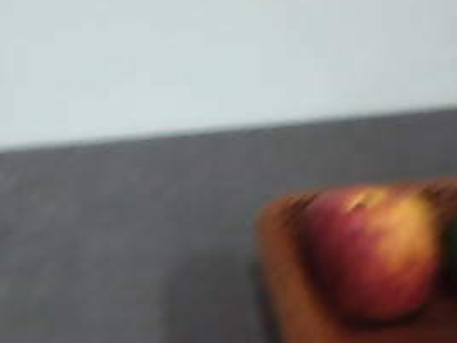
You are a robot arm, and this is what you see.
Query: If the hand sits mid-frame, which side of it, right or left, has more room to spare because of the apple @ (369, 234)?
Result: left
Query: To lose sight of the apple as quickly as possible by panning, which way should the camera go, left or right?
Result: left
